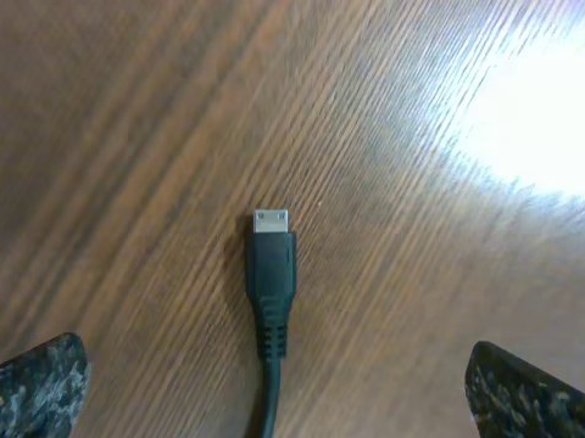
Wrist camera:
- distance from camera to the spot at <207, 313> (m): 0.125
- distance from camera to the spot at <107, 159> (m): 0.120
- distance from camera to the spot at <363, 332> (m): 0.131
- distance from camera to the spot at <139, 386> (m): 0.123
